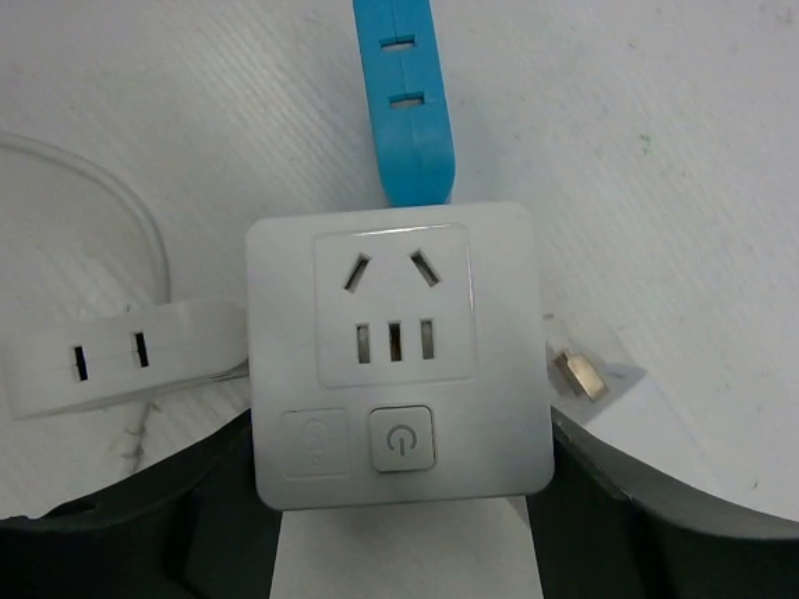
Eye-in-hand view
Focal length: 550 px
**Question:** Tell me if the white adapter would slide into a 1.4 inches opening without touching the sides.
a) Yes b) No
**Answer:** a) Yes

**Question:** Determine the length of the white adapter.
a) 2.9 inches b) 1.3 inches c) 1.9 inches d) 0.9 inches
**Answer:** c) 1.9 inches

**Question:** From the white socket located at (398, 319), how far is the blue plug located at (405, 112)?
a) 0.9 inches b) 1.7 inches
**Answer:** b) 1.7 inches

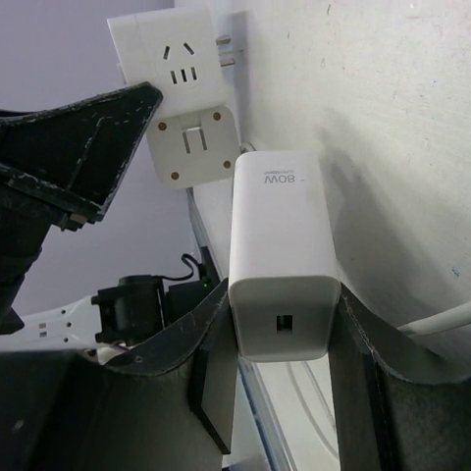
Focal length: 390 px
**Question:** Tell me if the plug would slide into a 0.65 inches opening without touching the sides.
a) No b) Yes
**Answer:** a) No

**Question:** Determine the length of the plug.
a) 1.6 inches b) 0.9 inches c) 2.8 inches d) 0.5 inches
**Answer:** c) 2.8 inches

